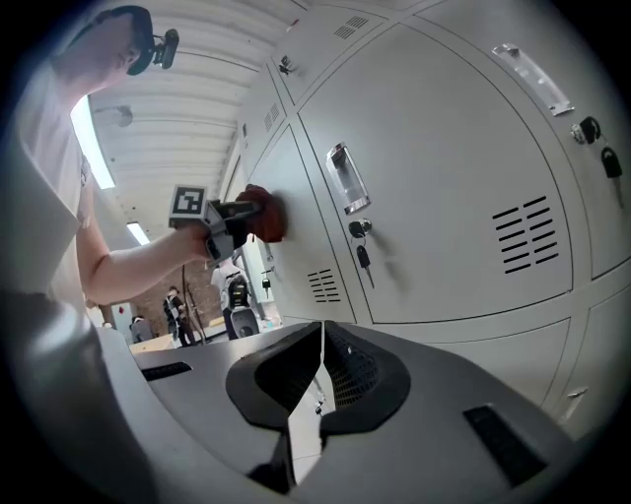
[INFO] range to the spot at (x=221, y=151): 1556 mm.
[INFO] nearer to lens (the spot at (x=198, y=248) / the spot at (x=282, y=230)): The spot at (x=198, y=248).
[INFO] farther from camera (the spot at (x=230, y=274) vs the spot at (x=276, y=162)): The spot at (x=230, y=274).
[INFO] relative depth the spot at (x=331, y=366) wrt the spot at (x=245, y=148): -364 mm.
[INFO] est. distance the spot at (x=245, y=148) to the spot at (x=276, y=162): 274 mm.
